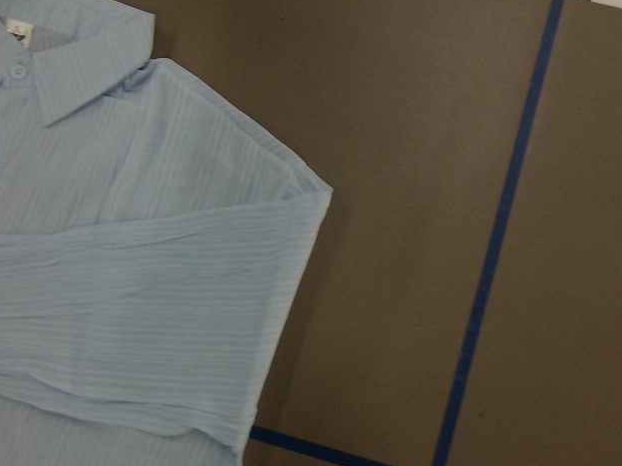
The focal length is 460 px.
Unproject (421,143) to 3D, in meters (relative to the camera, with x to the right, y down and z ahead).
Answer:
(0.088, -0.071, 0.368)

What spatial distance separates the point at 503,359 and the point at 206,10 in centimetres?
36.6

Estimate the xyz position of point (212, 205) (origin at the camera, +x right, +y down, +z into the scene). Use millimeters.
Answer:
(-78, -21, 365)

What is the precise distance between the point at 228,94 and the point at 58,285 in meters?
0.200

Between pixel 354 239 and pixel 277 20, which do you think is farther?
pixel 277 20

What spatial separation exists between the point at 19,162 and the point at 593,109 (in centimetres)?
46.2

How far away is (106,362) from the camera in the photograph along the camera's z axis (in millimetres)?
345

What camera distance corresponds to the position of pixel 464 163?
1.199ft

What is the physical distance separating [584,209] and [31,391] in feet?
1.443

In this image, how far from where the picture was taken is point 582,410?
0.337 metres

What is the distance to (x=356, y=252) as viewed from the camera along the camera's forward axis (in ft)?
1.172

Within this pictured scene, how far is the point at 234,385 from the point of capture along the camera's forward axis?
338 millimetres

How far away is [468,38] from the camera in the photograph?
38.0 cm

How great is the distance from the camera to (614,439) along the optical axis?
33.4cm

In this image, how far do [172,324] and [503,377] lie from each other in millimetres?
249

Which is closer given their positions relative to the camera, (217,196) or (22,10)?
(217,196)

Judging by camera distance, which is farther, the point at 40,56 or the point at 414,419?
the point at 40,56

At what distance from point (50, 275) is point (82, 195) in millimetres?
66

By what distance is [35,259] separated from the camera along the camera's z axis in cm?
36.0

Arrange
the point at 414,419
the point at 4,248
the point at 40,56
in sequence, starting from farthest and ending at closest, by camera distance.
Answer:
the point at 40,56
the point at 4,248
the point at 414,419

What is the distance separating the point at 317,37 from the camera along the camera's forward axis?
383 millimetres

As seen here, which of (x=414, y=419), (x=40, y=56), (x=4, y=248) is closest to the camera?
(x=414, y=419)

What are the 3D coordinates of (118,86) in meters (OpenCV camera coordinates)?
(-0.158, -0.120, 0.381)
